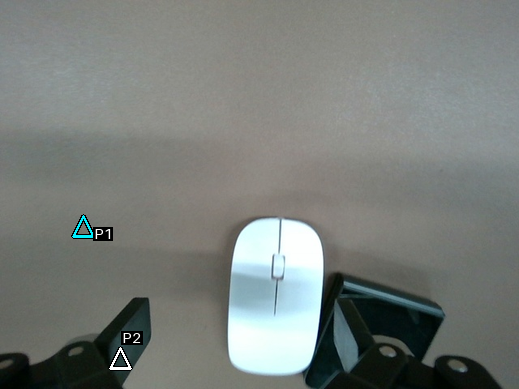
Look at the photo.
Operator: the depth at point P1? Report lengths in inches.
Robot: 8.1 in
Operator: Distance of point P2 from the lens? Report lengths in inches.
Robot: 4.7 in
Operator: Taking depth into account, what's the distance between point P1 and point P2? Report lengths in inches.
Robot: 4.6 in
